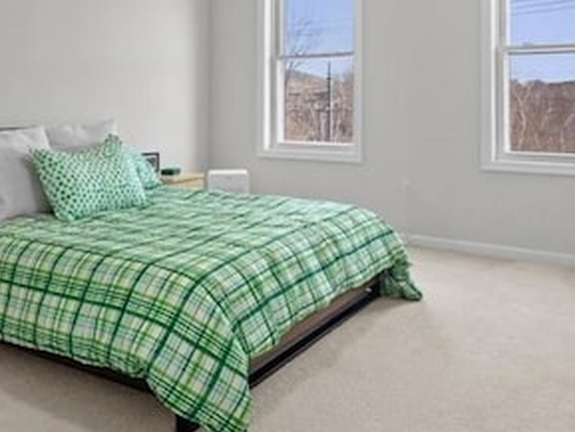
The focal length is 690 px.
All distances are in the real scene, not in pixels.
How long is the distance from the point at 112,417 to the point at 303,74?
4.05 m

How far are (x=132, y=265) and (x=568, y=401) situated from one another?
167cm

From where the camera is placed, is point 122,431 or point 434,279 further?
point 434,279

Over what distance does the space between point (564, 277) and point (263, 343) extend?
9.09 feet

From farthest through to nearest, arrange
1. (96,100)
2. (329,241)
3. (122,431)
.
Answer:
(96,100) → (329,241) → (122,431)

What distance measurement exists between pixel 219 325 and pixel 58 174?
4.86 feet

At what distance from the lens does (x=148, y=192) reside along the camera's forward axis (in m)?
4.20

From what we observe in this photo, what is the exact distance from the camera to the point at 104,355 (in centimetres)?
240

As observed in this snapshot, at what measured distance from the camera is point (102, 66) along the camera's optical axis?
485 cm

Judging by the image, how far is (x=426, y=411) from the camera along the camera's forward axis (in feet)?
8.78

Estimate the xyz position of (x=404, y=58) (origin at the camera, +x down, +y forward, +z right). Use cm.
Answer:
(-120, 540, 87)

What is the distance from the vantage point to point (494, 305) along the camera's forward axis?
4.04 meters

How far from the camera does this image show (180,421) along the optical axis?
2349 millimetres

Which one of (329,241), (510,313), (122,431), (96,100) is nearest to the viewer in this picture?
(122,431)

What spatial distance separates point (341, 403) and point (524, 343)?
1.17 meters

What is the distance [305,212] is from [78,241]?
1.35 meters

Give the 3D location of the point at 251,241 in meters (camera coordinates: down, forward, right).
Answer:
(0.10, 2.92, -0.16)

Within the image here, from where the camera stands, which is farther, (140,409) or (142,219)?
(142,219)

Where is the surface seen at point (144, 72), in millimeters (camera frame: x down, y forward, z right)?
(-1135, 5301, -1133)

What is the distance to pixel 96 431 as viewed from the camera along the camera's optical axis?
232 cm

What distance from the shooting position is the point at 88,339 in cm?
244

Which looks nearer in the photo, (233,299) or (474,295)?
(233,299)

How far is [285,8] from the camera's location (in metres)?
5.91
